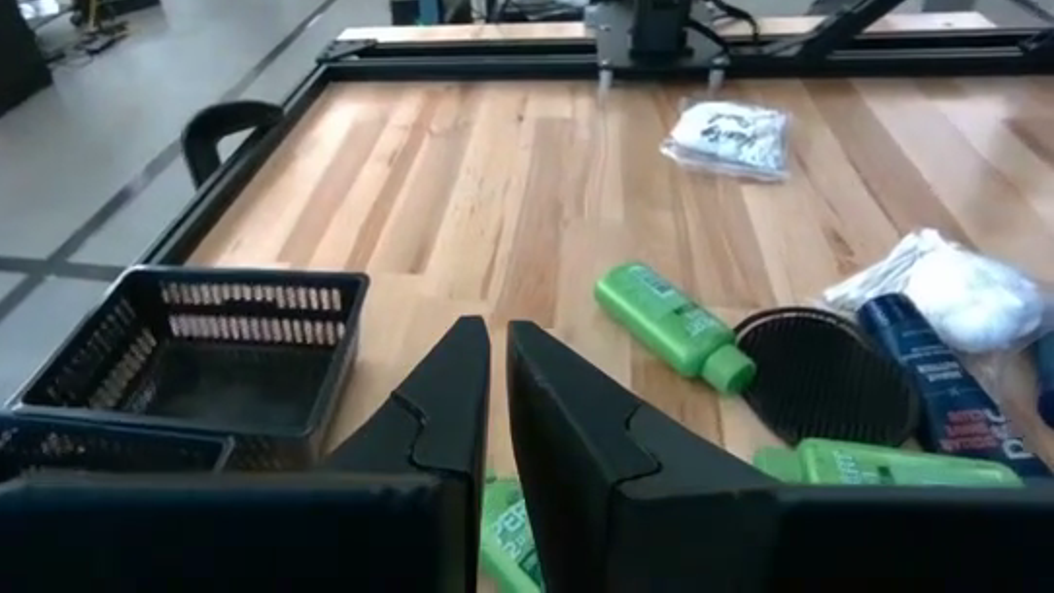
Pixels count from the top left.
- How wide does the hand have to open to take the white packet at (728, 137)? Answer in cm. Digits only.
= 8.7
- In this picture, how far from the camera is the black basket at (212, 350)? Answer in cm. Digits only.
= 39.7
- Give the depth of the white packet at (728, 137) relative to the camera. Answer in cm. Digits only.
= 51.5
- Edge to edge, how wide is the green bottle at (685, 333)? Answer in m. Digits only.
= 0.035
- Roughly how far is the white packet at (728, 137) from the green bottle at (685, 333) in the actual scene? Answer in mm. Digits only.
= 247
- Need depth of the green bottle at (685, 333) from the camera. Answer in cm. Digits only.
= 33.9
